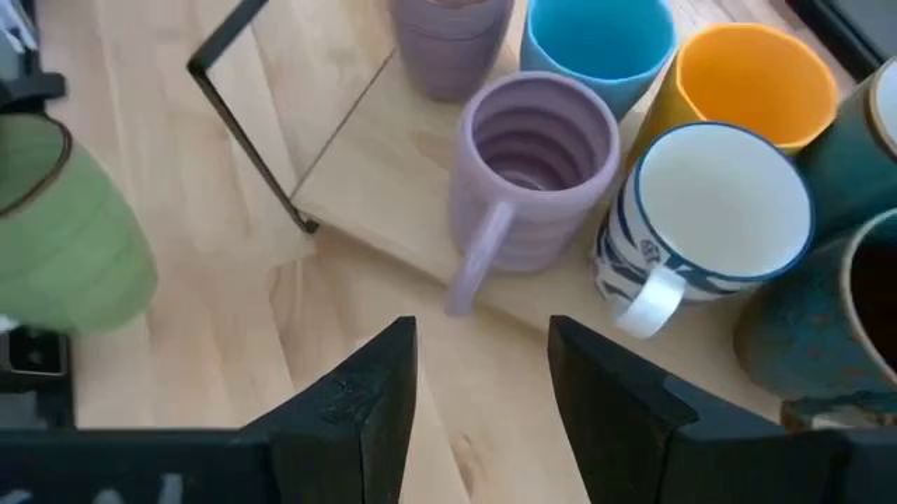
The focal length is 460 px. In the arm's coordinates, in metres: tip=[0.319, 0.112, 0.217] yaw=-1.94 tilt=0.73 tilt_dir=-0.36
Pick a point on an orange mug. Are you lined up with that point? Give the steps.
Orange mug: at (749, 79)
Going straight down, the gripper lands at: (465, 400)
Offset right in the image ≈ 0.180 m
Offset up in the image ≈ 0.186 m
Image right, in the arm's axes = (cos(yaw), sin(yaw)) = (cos(-1.94), sin(-1.94)) = (-0.361, -0.933)
Image up, in the arm's axes = (-sin(yaw), cos(yaw)) = (0.933, -0.361)
Move = offset right × image right + offset up × image up = 0.180 × (-0.361, -0.933) + 0.186 × (0.933, -0.361) = (0.109, -0.235) m
Goal = tip + move = (0.319, 0.112) + (0.109, -0.235) = (0.428, -0.123) m
Length of the move = √(0.109² + (-0.235)²) = 0.259 m
Lined up (within 0.02 m)? 0.259 ≥ 0.02, so no
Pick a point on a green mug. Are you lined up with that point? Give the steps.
Green mug: at (76, 258)
Going straight down, the gripper lands at: (465, 400)
Offset right in the image ≈ -0.195 m
Offset up in the image ≈ 0.058 m
Image right, in the arm's axes = (cos(yaw), sin(yaw)) = (cos(-1.94), sin(-1.94)) = (-0.361, -0.933)
Image up, in the arm's axes = (-sin(yaw), cos(yaw)) = (0.933, -0.361)
Move = offset right × image right + offset up × image up = -0.195 × (-0.361, -0.933) + 0.058 × (0.933, -0.361) = (0.125, 0.161) m
Goal = tip + move = (0.319, 0.112) + (0.125, 0.161) = (0.444, 0.273) m
Length of the move = √(0.125² + 0.161²) = 0.204 m
Lined up (within 0.02 m)? 0.204 ≥ 0.02, so no
